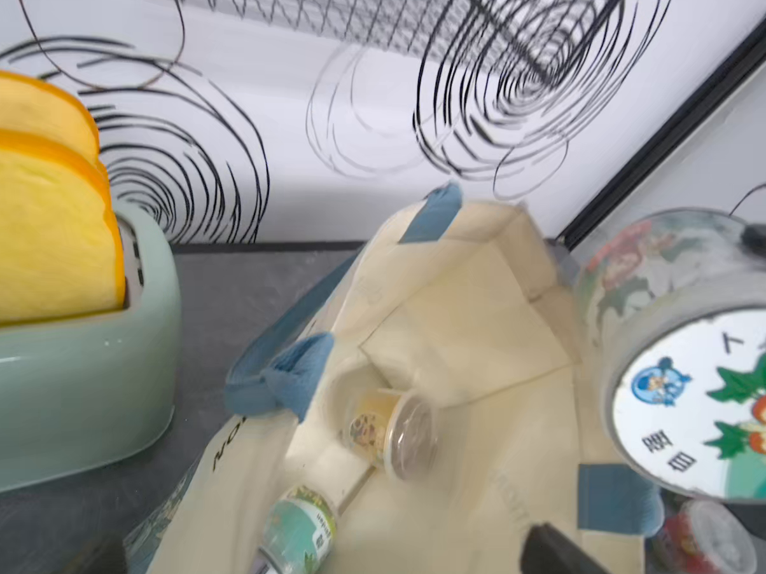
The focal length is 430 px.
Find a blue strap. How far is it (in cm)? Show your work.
Location: (442, 207)
Endpoints: (418, 242), (455, 184)
Size in the image = sqrt((455 - 418)^2 + (242 - 184)^2) = 69 px
Physical size ≈ 3.7 cm
Distance = focal length * physical size / size in the image = 430 * 3.7 / 69 = 23.1 cm
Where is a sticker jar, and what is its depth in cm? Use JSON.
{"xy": [765, 387], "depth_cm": 13.9}
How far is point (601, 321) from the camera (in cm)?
17.3
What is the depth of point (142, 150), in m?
0.439
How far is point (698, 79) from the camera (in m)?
0.606
